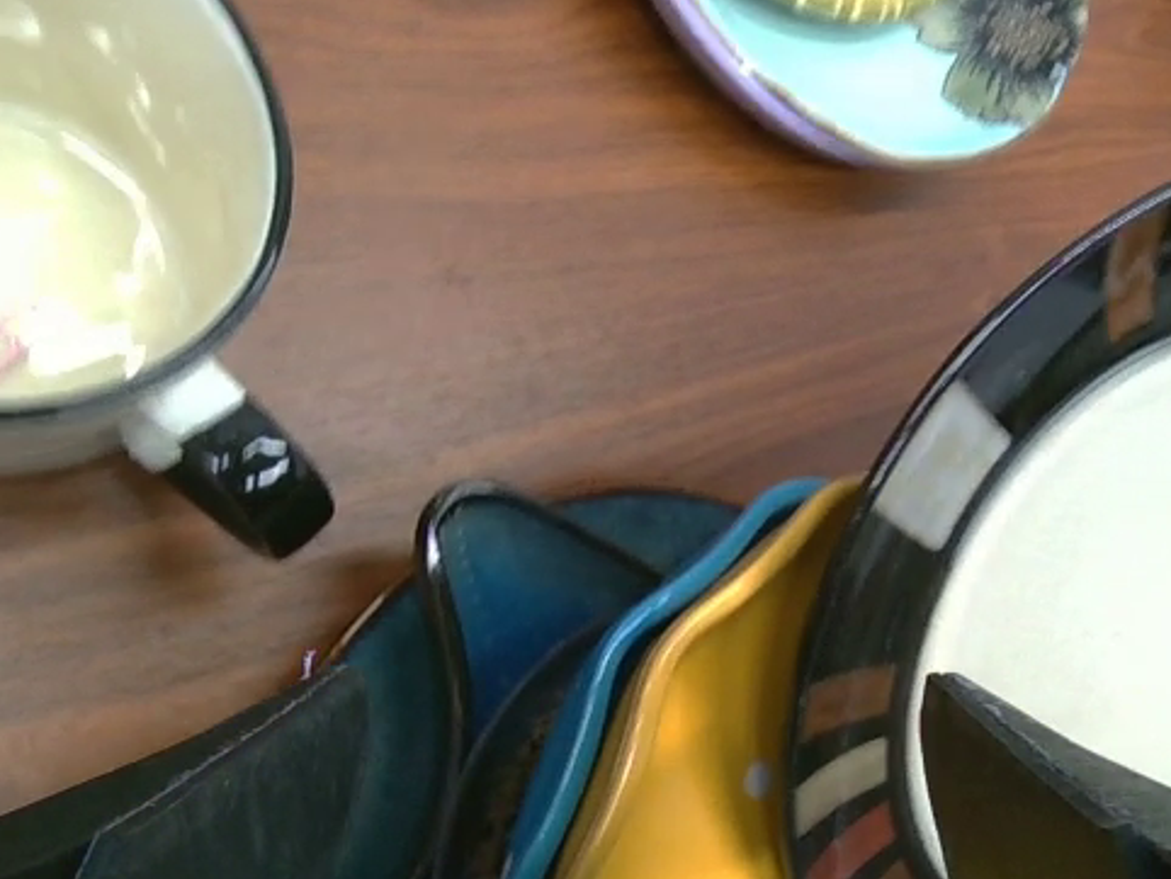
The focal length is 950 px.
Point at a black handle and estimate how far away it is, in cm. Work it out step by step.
Position in the image: (239, 469)
Edge pixels: (202, 431), (310, 539)
Size in the image = √((310 − 202)² + (539 − 431)²) = 153 px
Actual size ≈ 2.6 cm
Distance from the camera = focal length × actual size / size in the image = 950 × 2.6 / 153 = 16.1 cm
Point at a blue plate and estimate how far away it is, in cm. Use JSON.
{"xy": [559, 783], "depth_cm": 16.6}
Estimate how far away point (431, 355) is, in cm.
25.3
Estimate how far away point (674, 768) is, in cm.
17.7
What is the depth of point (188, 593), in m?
0.217
